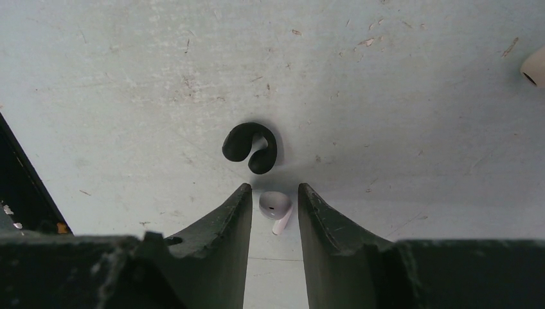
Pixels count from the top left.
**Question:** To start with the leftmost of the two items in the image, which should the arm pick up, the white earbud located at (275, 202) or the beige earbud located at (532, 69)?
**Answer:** the white earbud

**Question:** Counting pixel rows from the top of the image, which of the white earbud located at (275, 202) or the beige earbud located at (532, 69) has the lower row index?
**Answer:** the beige earbud

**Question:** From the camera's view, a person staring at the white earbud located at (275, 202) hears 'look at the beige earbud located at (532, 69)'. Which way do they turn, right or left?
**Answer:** right

